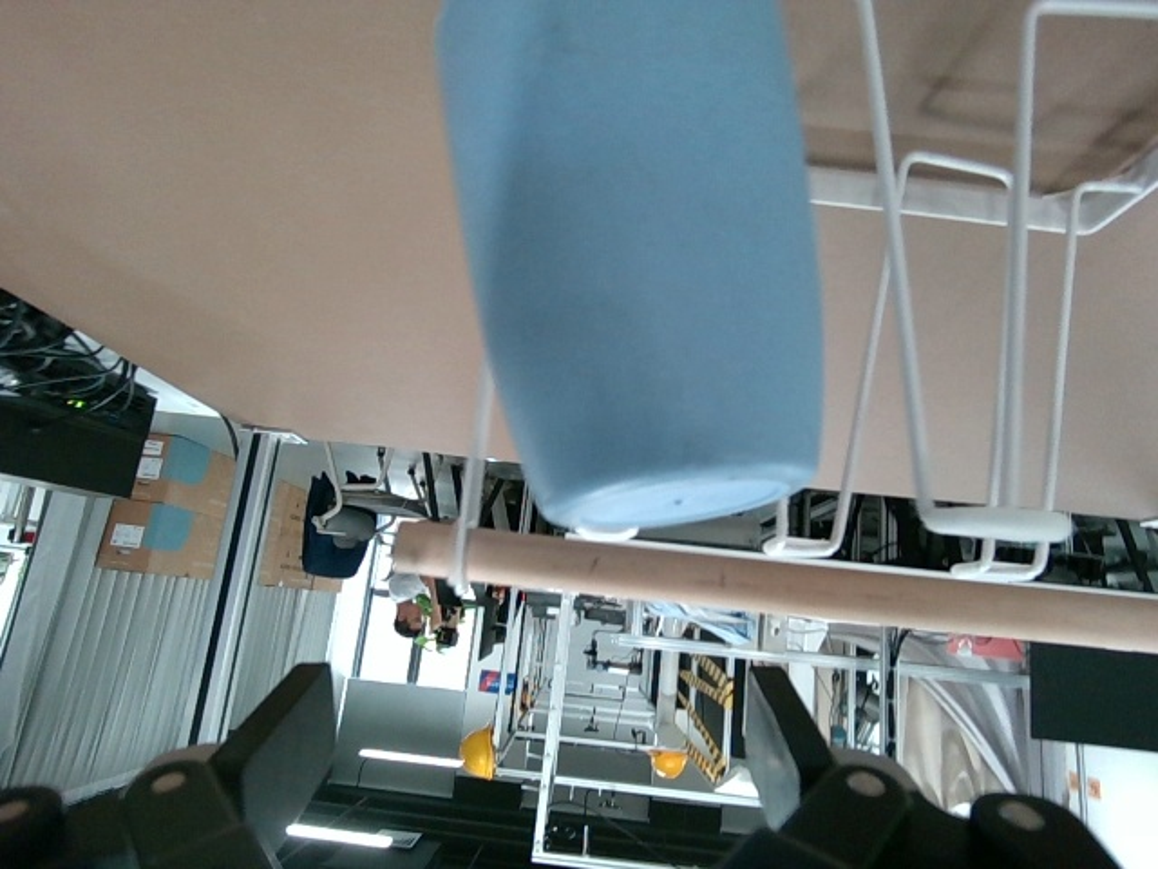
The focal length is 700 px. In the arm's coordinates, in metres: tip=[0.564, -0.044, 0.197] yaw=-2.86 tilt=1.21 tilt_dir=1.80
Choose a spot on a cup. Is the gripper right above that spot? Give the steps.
Cup: at (632, 254)
Going straight down, the gripper lands at: (557, 573)
Offset right in the picture ≈ 0.010 m
Offset up in the picture ≈ 0.072 m
Picture right, in the arm's axes = (cos(yaw), sin(yaw)) = (cos(-2.86), sin(-2.86)) = (-0.961, -0.278)
Picture up, in the arm's axes = (-sin(yaw), cos(yaw)) = (0.278, -0.961)
Move = offset right * picture right + offset up * picture up = 0.010 * (-0.961, -0.278) + 0.072 * (0.278, -0.961) = (0.010, -0.072) m
Goal = tip + move = (0.564, -0.044) + (0.010, -0.072) = (0.574, -0.116) m
Distance to move = sqrt(0.010^2 + (-0.072)^2) = 0.073 m
Lined up (within 0.02 m)? 0.073 >= 0.02, so no
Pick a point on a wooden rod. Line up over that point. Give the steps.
Wooden rod: at (777, 582)
Going straight down, the gripper lands at: (557, 573)
Offset right in the picture ≈ 0.055 m
Offset up in the picture ≈ -0.002 m
Picture right, in the arm's axes = (cos(yaw), sin(yaw)) = (cos(-2.86), sin(-2.86)) = (-0.961, -0.278)
Picture up, in the arm's axes = (-sin(yaw), cos(yaw)) = (0.278, -0.961)
Move = offset right * picture right + offset up * picture up = 0.055 * (-0.961, -0.278) + (-0.002) * (0.278, -0.961) = (-0.053, -0.013) m
Goal = tip + move = (0.564, -0.044) + (-0.053, -0.013) = (0.511, -0.057) m
Distance to move = sqrt((-0.053)^2 + (-0.013)^2) = 0.055 m
Lined up to begin with (within 0.02 m)? 0.055 >= 0.02, so no
